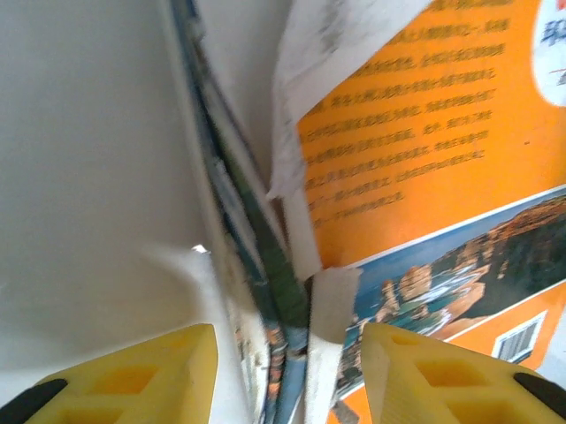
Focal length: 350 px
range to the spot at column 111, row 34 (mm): 64
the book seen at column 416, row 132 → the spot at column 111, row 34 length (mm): 70
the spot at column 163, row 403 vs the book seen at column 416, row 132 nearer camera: spot at column 163, row 403
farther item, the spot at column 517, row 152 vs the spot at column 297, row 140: spot at column 517, row 152
